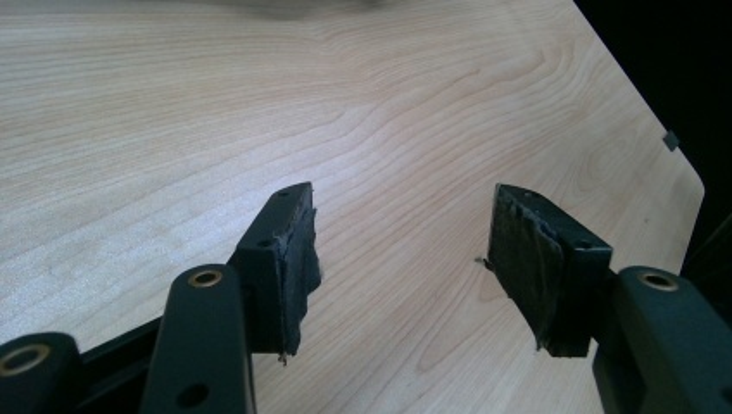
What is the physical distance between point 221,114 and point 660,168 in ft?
1.614

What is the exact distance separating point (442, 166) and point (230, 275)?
0.187 meters

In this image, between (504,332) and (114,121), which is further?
(504,332)

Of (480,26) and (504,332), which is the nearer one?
(504,332)

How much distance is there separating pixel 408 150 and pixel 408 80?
0.196ft

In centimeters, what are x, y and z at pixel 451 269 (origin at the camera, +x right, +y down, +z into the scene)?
(4.7, 3.5, 20.6)

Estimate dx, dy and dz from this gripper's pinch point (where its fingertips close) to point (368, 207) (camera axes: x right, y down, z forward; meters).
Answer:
(-0.009, -0.002, 0.082)

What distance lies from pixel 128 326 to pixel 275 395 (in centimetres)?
5.6

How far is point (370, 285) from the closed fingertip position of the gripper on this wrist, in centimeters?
7.4

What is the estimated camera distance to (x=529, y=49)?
1.242 feet

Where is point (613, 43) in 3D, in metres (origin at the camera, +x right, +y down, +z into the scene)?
(0.357, -0.235, 0.535)

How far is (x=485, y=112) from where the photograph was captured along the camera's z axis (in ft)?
0.945

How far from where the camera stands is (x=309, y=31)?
0.223 m

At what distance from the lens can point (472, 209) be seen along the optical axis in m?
0.235

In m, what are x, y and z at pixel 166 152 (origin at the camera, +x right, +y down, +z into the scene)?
(-0.081, -0.022, 0.152)

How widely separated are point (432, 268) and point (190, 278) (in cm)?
14.9

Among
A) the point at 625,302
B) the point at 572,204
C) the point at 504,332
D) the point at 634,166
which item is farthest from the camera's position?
the point at 634,166

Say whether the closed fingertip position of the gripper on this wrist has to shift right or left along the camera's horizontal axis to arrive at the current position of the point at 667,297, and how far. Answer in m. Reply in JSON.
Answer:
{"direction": "right", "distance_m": 0.040}

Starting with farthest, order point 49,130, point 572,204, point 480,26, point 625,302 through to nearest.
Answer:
1. point 480,26
2. point 572,204
3. point 49,130
4. point 625,302

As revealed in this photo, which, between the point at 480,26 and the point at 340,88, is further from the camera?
the point at 480,26

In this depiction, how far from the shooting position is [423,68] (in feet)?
0.883

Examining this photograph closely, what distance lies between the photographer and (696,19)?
478mm

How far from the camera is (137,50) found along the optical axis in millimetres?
163

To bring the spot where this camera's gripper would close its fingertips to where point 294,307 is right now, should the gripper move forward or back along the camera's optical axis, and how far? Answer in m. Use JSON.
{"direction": "back", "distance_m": 0.028}

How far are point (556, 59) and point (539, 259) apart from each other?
1.336 ft

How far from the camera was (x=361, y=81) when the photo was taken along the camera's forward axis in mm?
229

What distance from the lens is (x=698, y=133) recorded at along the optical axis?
1.653 ft
